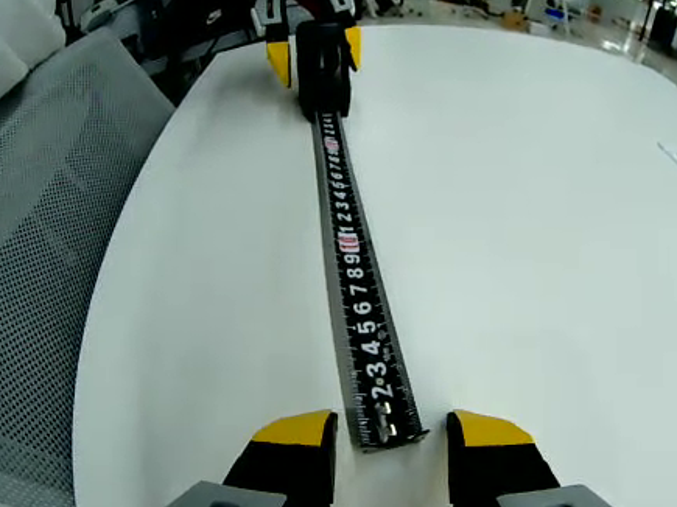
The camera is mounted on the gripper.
> Depth check: is pixel x=290, y=223 in front of pixel x=364, y=405 from the camera's point of view?
(A) No (B) Yes
A
> Give me the range from the camera to pixel x=595, y=45.
(A) 1334 millimetres (B) 360 millimetres (C) 693 millimetres (D) 2569 millimetres
D
> Give me the range from the camera to pixel x=505, y=153.
(A) 132 millimetres (B) 229 millimetres (C) 399 millimetres
B
> Determine whether pixel x=371, y=408 is positioned at a distance of less than 200 millimetres from the camera.
(A) No (B) Yes
B
